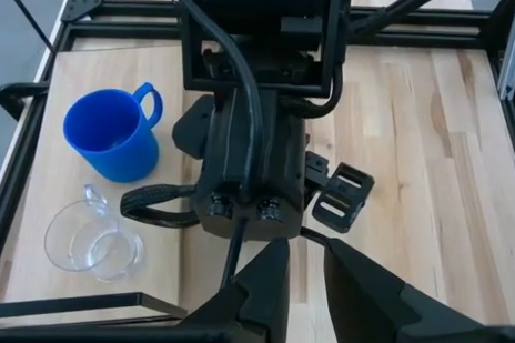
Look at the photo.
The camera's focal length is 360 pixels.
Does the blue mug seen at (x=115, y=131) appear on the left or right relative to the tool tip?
In the photo, the blue mug seen at (x=115, y=131) is found to the left of the gripper.
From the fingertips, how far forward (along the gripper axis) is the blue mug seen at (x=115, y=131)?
The approach depth from the fingertips to the blue mug seen at (x=115, y=131) is about 37.1 centimeters.
